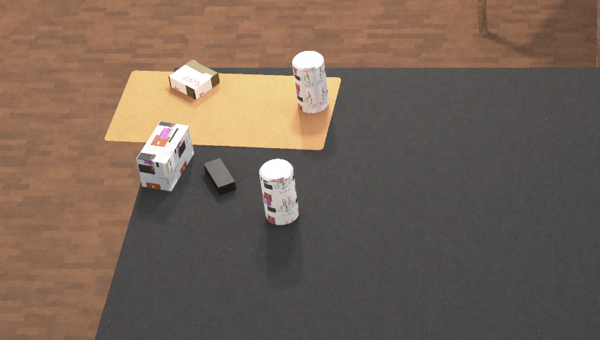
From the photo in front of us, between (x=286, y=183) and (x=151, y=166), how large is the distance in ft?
1.023

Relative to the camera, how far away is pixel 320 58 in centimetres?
357.3

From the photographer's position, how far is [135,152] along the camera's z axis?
4.822 m

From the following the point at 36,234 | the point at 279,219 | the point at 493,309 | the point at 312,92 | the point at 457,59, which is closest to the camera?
the point at 493,309

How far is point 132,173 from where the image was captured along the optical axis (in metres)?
4.756

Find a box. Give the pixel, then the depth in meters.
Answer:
(194, 79), 3.715 meters

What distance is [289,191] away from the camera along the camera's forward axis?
10.930ft

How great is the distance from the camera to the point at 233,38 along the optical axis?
16.996 feet

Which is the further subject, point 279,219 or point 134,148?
point 134,148

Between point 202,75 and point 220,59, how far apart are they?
4.557 feet

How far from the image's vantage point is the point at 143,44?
204.82 inches

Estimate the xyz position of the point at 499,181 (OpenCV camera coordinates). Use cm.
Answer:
(39.4, 2.3, 341.5)

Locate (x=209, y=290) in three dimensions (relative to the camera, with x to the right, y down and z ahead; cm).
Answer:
(-17.2, 22.8, 326.6)

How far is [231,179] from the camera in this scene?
3468mm

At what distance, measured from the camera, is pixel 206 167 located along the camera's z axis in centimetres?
350.4

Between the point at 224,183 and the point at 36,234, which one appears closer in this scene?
the point at 224,183

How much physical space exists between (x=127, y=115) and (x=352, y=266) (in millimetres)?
695

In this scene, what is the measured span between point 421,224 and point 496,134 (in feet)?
0.993
